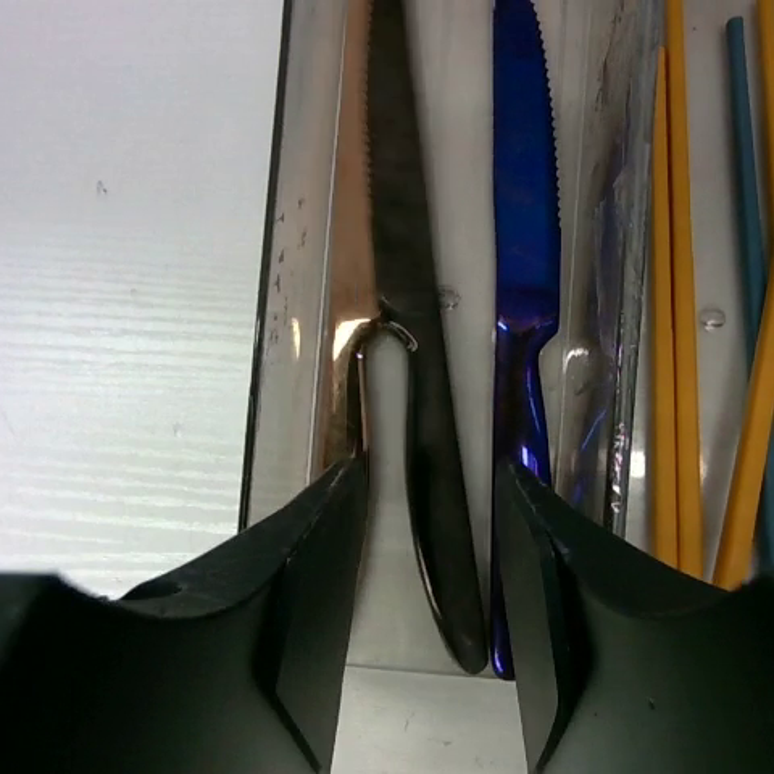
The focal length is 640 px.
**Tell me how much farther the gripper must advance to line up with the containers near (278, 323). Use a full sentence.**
Along the tool axis, the containers near (278, 323) sits beyond the tool tip by 0.059 meters.

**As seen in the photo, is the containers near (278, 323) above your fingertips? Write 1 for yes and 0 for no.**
1.

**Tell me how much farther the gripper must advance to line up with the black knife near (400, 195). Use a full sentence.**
Along the tool axis, the black knife near (400, 195) sits beyond the tool tip by 0.086 meters.

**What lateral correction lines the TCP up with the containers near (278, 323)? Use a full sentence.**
The sideways correction needed to align the end effector with the containers near (278, 323) is 0.046 meters to the left.

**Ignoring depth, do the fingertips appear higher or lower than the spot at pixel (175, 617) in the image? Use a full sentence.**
In the image, the fingertips appear higher than the spot at pixel (175, 617).

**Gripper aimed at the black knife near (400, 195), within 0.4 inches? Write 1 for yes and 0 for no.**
0

